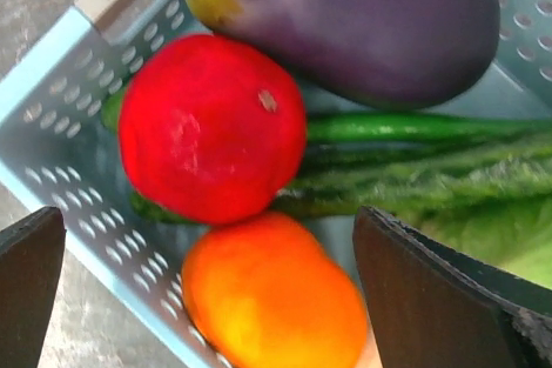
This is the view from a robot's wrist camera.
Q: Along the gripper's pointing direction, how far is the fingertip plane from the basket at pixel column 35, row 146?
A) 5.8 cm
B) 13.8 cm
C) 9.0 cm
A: A
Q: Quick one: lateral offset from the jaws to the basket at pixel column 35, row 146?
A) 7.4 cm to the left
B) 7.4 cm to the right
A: A
